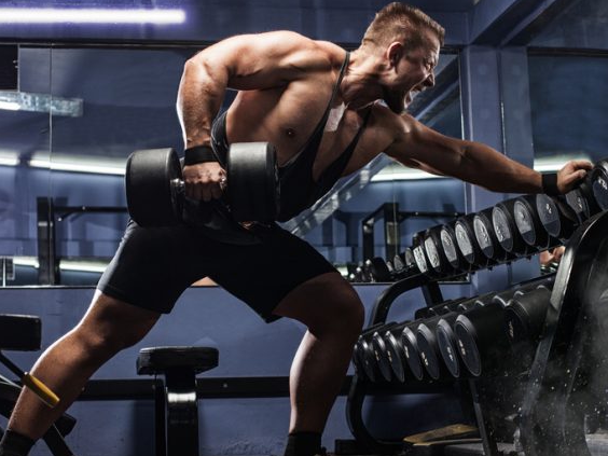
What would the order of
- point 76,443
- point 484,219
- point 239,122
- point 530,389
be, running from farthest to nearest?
point 76,443 → point 484,219 → point 239,122 → point 530,389

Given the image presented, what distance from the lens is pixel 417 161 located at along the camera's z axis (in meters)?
2.83

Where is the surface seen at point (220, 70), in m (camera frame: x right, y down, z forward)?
(-0.21, -0.40, 2.34)

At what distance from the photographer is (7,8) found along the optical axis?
4611mm

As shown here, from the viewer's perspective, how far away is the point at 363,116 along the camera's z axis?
8.74 ft

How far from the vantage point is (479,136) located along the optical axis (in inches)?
183

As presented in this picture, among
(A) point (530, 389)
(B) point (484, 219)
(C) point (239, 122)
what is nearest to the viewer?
(A) point (530, 389)

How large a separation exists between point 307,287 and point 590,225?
73 centimetres

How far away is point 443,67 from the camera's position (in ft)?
16.1

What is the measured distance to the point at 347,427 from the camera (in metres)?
4.35

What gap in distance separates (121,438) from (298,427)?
1.96 metres

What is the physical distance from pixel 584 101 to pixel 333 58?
2169 mm

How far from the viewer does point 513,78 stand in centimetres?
472

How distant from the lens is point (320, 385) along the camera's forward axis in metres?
2.46

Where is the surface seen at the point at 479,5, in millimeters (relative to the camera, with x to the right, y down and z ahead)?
(877, -1112, 4637)

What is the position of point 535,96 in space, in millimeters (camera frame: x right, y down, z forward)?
(1177, -669, 4706)

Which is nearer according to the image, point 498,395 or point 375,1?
point 498,395

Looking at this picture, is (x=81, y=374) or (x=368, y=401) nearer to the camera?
(x=81, y=374)

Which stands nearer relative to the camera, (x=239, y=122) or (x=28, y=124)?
(x=239, y=122)

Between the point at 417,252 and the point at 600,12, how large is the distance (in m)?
1.42

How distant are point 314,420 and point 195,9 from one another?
9.23 ft

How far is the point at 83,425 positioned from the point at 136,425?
0.77 feet

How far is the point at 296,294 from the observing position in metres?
2.45
